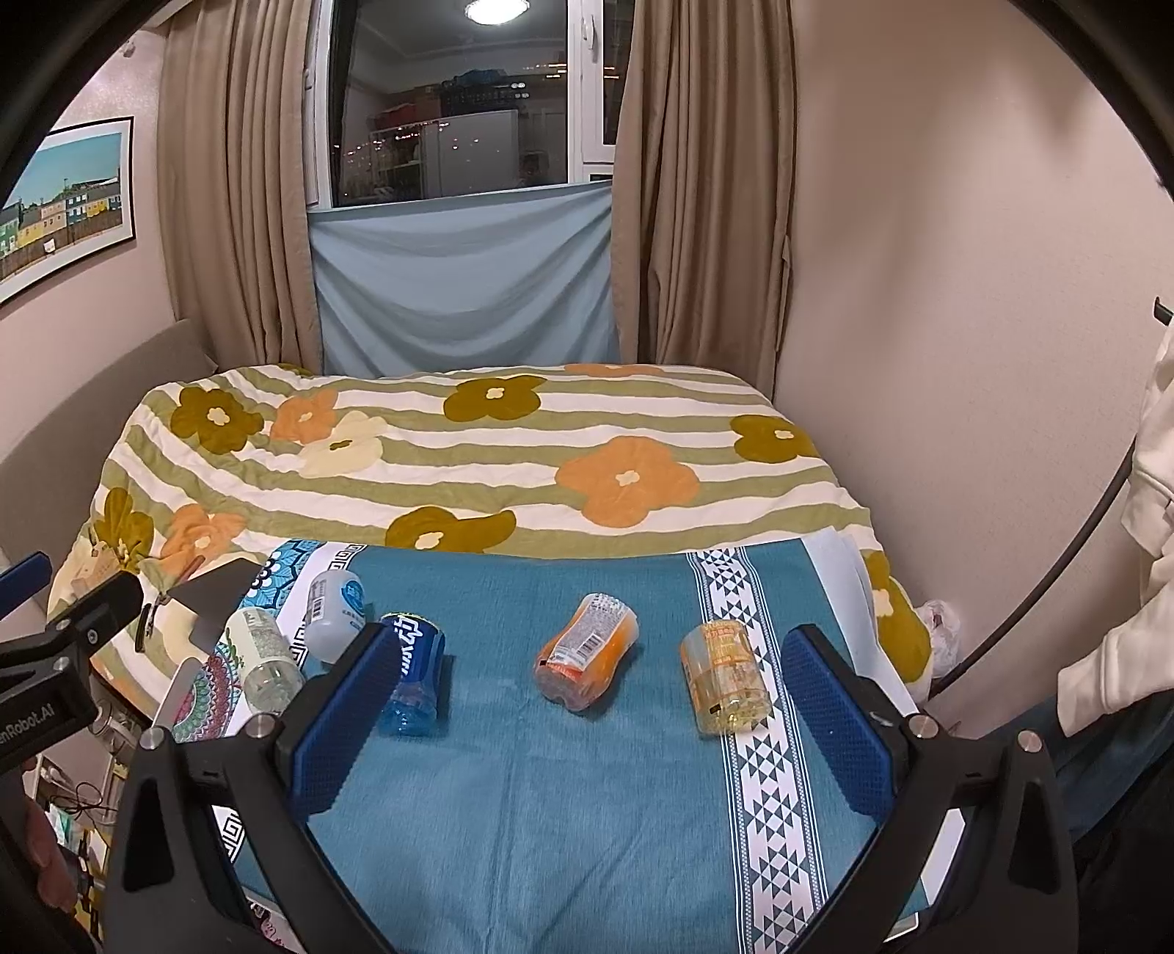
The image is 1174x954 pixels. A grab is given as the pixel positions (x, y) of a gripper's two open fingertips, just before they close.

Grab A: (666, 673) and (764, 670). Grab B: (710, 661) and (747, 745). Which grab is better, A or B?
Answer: A

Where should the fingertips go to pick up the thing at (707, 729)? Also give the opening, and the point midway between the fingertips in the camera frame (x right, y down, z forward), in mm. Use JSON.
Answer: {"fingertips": [[671, 683], [768, 680]], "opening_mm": 83, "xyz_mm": [106, 146, 334]}

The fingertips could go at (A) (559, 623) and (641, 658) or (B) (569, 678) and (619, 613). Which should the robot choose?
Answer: A

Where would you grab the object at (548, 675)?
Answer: [[557, 627], [623, 686]]

